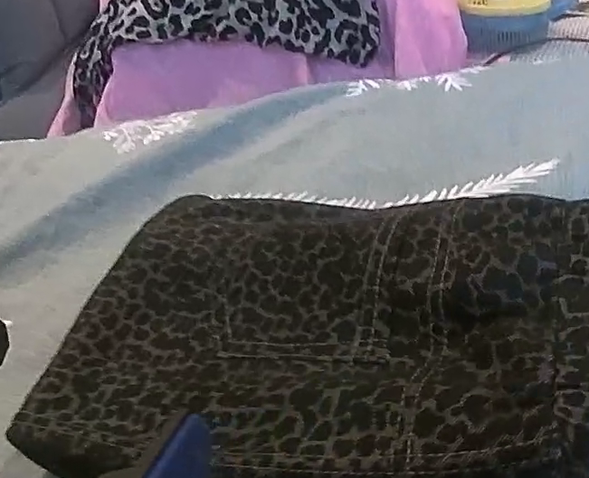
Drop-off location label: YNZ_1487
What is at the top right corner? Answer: It is a blue and yellow object that looks like a container.
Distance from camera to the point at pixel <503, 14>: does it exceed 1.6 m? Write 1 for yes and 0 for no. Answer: 0
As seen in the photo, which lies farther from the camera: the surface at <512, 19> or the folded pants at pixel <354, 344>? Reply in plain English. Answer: My answer is the surface at <512, 19>.
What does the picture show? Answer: A dark leopard-print garment lies folded on a grey-blue cloth with white leaf-like designs, with more fabric behind it.
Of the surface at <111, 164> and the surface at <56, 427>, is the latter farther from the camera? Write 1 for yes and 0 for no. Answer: 0
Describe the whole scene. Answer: A dark, leopard-print folded garment with visible stitching lies on a grey-blue cloth decorated with white leafy patterns. Behind it are pink fabric and a lighter leopard-print cloth, with a blue and yellow object in the top right. A blue gripper tip shows at the bottom edge.
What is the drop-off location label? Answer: The drop-off location label is YNZ_1487.
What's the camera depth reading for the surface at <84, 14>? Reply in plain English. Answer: The depth is 1.376 m.
